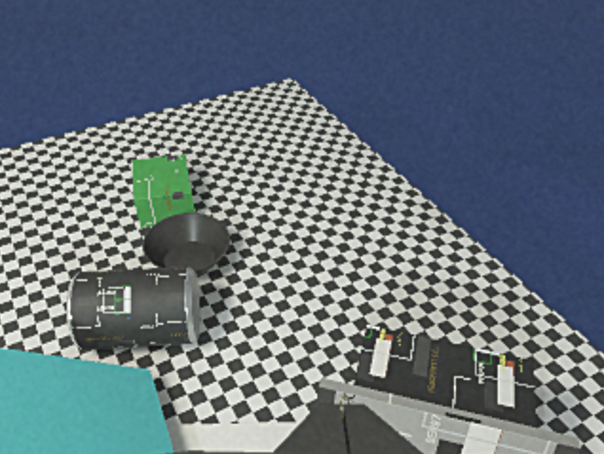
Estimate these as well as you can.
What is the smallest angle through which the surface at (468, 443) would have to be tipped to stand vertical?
23°
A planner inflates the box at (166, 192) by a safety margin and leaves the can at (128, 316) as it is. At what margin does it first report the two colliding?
4.7 inches
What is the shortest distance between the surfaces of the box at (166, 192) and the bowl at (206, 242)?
0.9 inches
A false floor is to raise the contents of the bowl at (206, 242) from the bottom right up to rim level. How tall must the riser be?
1.1 inches
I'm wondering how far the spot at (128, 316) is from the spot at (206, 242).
6.6 inches
